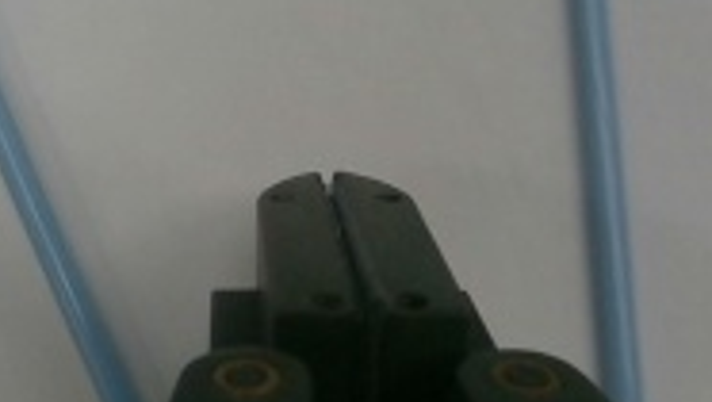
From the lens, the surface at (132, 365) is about 0.15 meters away.
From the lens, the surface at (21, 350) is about 0.15 meters away.
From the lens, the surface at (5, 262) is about 0.15 meters away.
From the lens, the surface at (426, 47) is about 0.16 meters away.
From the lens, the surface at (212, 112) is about 0.16 meters away.
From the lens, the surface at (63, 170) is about 0.15 meters away.
